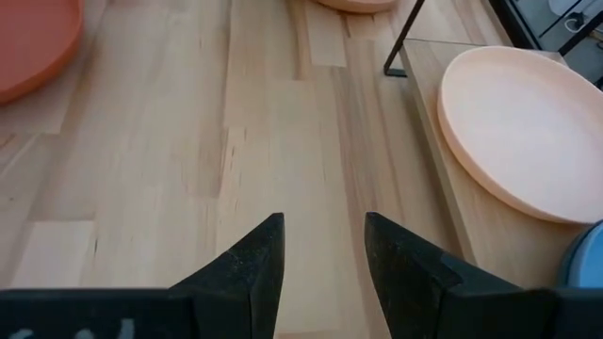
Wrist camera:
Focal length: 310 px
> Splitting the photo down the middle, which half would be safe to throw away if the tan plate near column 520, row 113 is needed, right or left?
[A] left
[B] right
[A]
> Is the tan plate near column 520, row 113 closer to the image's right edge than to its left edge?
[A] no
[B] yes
[B]
